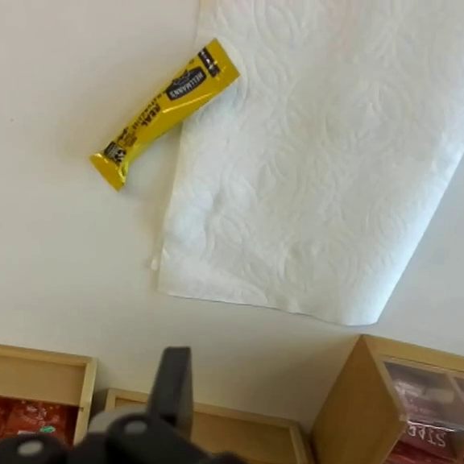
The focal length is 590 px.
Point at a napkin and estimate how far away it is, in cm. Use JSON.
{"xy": [321, 150], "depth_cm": 37.1}
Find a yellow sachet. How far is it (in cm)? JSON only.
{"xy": [210, 73], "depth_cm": 33.7}
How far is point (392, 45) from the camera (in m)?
0.34
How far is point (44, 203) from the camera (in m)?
0.38
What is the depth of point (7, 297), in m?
0.42
